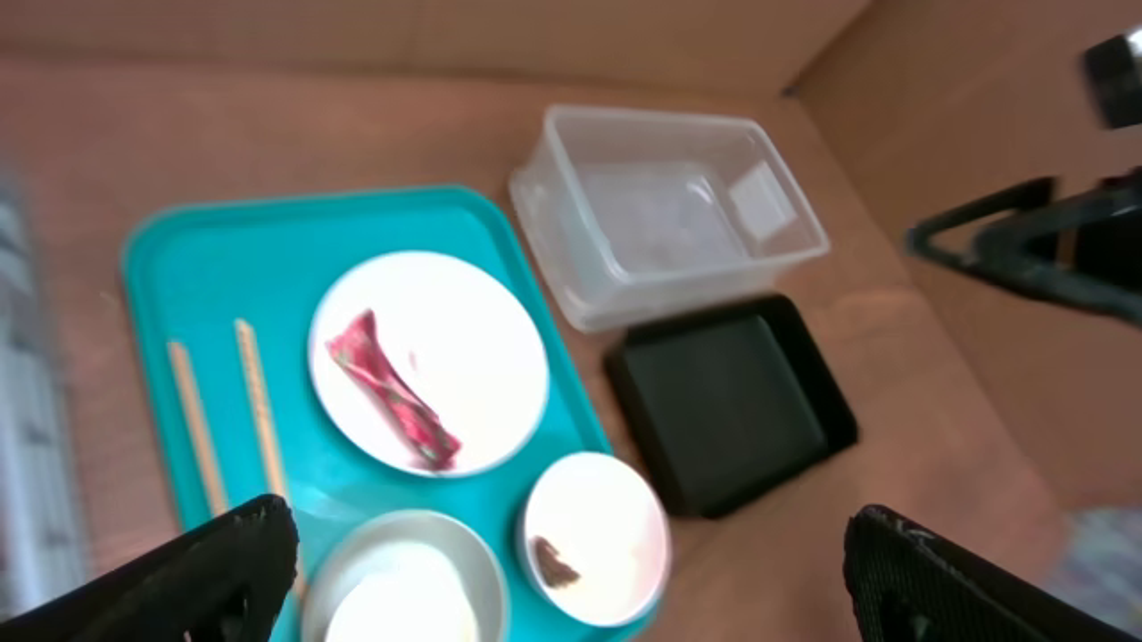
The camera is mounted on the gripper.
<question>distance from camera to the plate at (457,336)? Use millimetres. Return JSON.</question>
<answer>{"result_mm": 489}</answer>
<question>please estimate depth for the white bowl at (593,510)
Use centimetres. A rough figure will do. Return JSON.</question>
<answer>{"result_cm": 47}</answer>
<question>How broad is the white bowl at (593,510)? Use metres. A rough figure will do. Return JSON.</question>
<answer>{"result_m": 0.12}</answer>
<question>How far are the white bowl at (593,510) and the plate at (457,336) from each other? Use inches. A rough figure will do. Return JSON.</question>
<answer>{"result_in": 7}</answer>
